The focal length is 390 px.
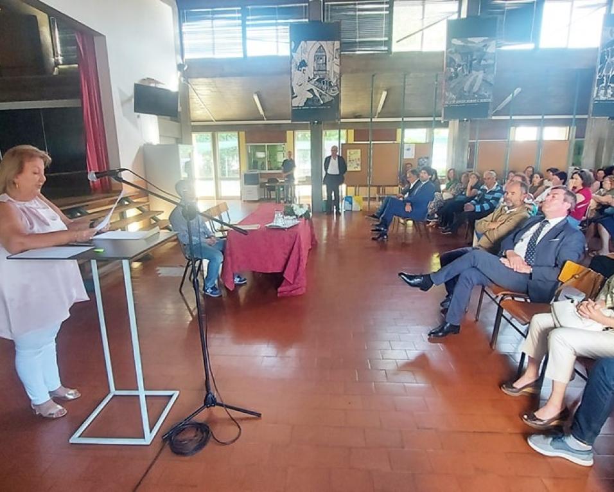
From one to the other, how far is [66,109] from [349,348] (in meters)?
6.31

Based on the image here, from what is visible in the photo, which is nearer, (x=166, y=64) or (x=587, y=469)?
(x=587, y=469)

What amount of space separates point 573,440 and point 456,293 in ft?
3.97

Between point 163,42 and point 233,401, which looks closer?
point 233,401

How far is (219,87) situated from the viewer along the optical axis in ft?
31.5

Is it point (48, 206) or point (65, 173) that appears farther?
point (65, 173)

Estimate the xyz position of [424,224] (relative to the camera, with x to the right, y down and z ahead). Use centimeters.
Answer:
(217, -39, 720)

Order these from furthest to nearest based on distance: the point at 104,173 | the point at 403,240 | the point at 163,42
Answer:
the point at 163,42
the point at 403,240
the point at 104,173

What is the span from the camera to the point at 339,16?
840 centimetres

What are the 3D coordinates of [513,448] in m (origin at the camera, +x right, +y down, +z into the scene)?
(0.99, 0.97, 1.87)

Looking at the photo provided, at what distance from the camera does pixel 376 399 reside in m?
2.25

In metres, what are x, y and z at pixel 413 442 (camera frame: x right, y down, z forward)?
(0.52, 0.96, 1.91)

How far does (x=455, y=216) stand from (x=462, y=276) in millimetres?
4219

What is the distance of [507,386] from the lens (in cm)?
232

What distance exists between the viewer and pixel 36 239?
1.70 m

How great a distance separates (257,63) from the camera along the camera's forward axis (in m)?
8.62

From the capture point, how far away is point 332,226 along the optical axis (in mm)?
7496

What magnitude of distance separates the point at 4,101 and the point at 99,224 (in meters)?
6.63

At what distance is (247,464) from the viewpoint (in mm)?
1785

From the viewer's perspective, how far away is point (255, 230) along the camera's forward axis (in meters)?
3.78

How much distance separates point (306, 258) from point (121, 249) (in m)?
3.07

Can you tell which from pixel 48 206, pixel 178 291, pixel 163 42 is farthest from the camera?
pixel 163 42

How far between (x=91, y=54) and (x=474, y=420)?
646cm
